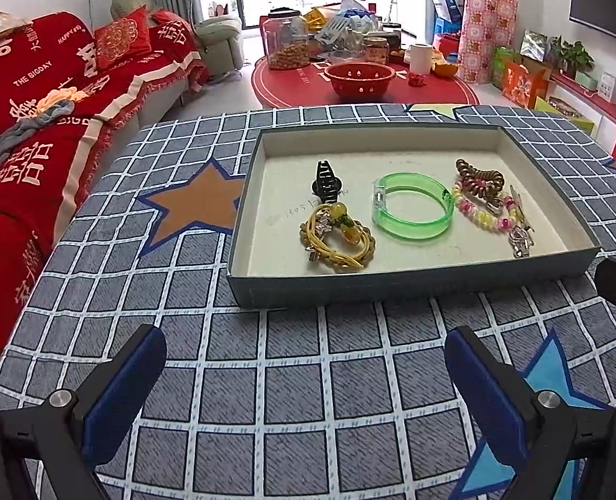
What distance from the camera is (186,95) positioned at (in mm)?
2073

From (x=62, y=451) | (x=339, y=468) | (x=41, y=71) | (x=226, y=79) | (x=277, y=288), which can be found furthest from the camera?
(x=226, y=79)

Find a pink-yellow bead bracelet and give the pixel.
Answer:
(486, 213)

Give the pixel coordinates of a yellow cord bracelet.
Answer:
(337, 239)

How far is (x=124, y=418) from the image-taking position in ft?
0.24

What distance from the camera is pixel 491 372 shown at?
0.08m

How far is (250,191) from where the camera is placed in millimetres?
288

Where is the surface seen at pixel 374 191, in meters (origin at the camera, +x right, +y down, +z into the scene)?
(0.058, -0.050, 0.283)

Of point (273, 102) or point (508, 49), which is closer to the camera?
point (273, 102)

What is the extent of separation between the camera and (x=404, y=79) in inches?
35.88

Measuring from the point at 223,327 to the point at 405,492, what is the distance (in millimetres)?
154

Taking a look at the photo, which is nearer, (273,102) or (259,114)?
(259,114)

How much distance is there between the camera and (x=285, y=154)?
365 millimetres

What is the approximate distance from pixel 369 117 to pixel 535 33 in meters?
2.57

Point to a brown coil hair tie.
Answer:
(480, 178)

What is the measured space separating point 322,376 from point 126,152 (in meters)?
0.41

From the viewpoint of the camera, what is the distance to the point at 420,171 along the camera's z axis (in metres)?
0.33

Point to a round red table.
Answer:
(292,87)

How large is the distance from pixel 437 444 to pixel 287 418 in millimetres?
86

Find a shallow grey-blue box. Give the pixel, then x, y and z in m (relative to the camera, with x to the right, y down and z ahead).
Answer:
[409, 280], at (0.064, 0.020, 0.206)

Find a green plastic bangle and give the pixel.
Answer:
[412,205]

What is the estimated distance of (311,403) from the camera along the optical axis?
17.9 centimetres

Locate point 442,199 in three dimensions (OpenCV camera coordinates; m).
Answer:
(0.121, -0.045, 0.283)
